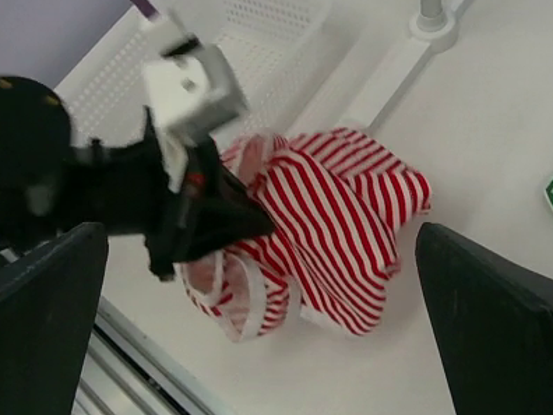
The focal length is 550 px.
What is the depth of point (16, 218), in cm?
28.2
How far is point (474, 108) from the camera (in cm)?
61.8
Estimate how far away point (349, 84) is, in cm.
69.6
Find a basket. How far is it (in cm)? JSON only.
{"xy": [266, 23], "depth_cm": 75.2}
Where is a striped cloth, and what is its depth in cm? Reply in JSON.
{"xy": [337, 193], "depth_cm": 40.4}
